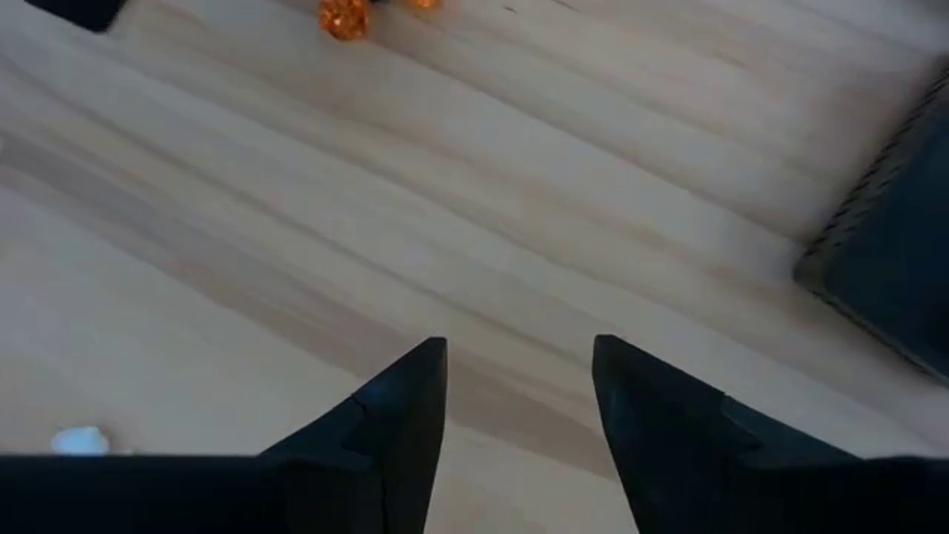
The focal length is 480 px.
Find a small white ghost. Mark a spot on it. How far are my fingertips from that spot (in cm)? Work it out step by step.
Where the fingertips would meet: at (525, 352), depth ≈ 10.9 cm
Small white ghost: at (77, 442), depth ≈ 22.2 cm
Ahead = object depth − fingertip depth = 22.2 − 10.9 = 11.3 cm
Right of the fingertips ≈ -19.8 cm
Down from the fingertips ≈ 6.2 cm
Straight-line distance = √(ahead² + right² + down²) = √(11.3² + (-19.8)² + 6.2²) = 23.6 cm
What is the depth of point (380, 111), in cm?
22.7
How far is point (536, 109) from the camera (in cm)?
22.2
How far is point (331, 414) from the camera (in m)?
0.07
